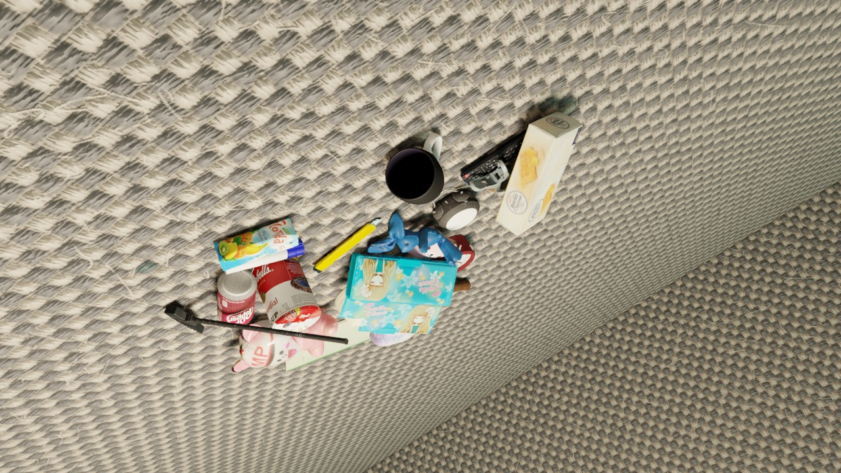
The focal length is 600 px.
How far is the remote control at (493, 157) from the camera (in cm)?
109.0
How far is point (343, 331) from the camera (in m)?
1.469
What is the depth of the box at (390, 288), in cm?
122.2
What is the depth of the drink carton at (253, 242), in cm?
94.7
